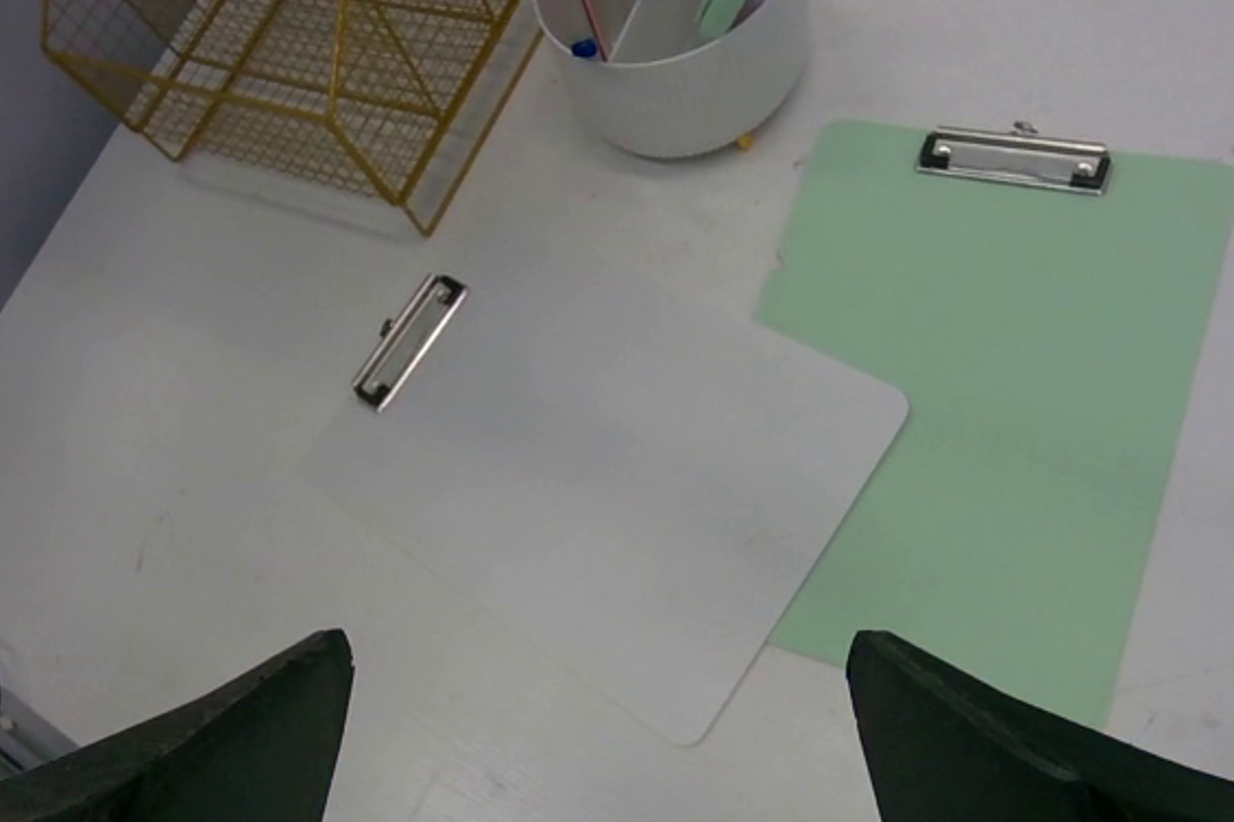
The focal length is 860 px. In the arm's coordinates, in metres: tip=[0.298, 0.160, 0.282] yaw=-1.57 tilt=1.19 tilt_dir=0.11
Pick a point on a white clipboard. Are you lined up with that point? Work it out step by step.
White clipboard: at (622, 485)
Going straight down, the gripper lands at: (776, 759)
Gap right in the picture ≈ -0.073 m
Gap up in the picture ≈ 0.150 m
Picture right, in the arm's axes = (cos(yaw), sin(yaw)) = (cos(-1.57), sin(-1.57)) = (0.001, -1.000)
Picture up, in the arm's axes = (-sin(yaw), cos(yaw)) = (1.000, 0.001)
Move = gap right × picture right + gap up × picture up = -0.073 × (0.001, -1.000) + 0.150 × (1.000, 0.001) = (0.150, 0.073) m
Goal = tip + move = (0.298, 0.160) + (0.150, 0.073) = (0.448, 0.233) m
Distance to move = √(0.150² + 0.073²) = 0.167 m
Lined up (within 0.02 m)? 0.167 ≥ 0.02, so no
